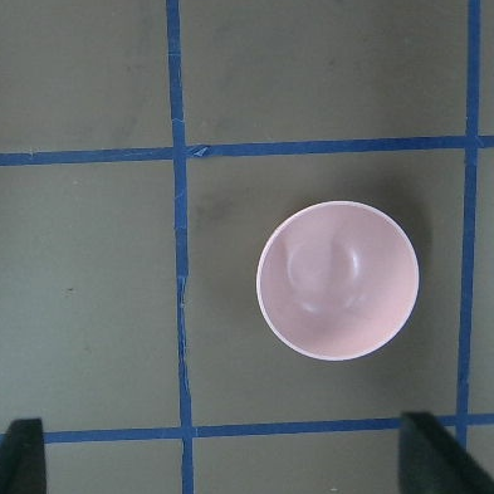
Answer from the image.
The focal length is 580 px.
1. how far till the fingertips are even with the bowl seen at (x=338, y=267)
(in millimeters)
313mm
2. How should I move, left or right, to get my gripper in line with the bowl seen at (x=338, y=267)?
Right
